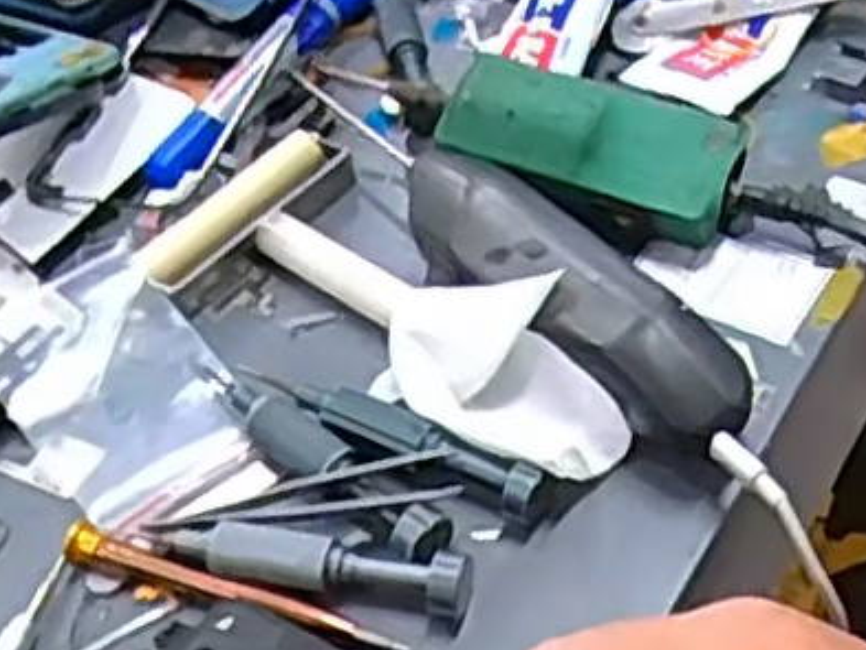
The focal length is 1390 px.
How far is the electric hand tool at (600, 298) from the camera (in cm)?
42.8
